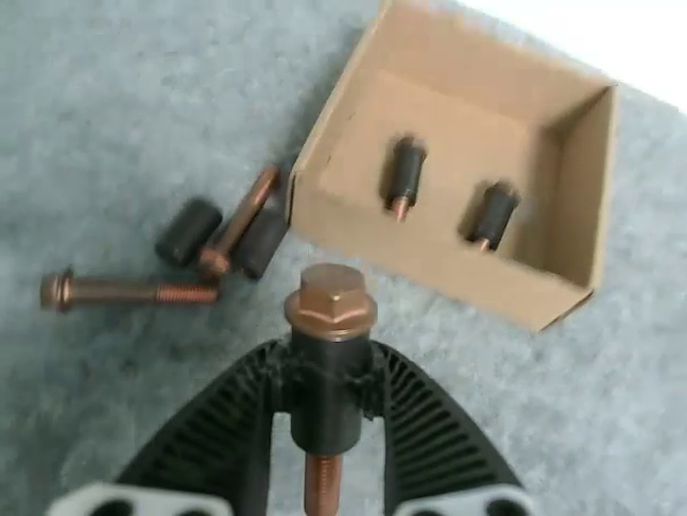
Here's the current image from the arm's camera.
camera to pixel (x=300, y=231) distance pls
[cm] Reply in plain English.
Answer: Roughly 25.8cm from the viewpoint.
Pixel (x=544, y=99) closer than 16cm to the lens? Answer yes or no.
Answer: no
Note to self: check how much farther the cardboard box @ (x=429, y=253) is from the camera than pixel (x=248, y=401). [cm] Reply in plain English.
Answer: 13.5cm more distance.
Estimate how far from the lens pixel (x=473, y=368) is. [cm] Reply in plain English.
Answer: The depth is 24.6cm.
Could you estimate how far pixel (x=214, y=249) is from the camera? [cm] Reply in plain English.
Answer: Somewhere near 23.3cm.
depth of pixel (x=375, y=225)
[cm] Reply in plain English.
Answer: About 23.0cm from the camera.
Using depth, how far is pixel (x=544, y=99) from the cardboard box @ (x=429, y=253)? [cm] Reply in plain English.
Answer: Estimated: 15.7cm.
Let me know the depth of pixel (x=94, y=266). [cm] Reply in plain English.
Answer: Its depth is about 23.4cm.
